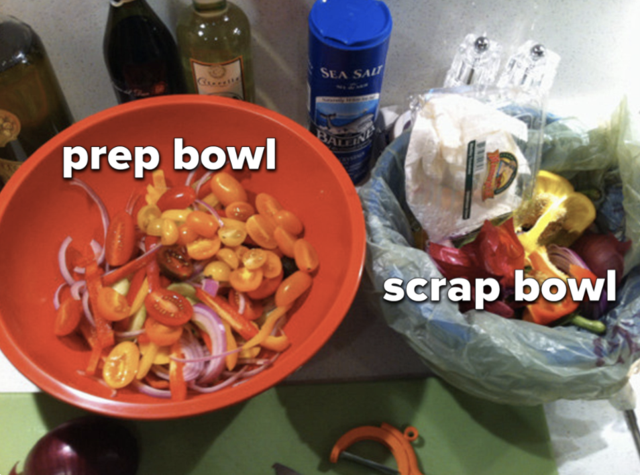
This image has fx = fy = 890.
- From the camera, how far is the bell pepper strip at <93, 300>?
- roughly 676 millimeters
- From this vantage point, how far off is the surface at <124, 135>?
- roughly 715 millimeters
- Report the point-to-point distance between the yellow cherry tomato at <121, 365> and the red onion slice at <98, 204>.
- roughly 146 millimeters
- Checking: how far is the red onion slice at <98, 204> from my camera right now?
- roughly 725 millimeters
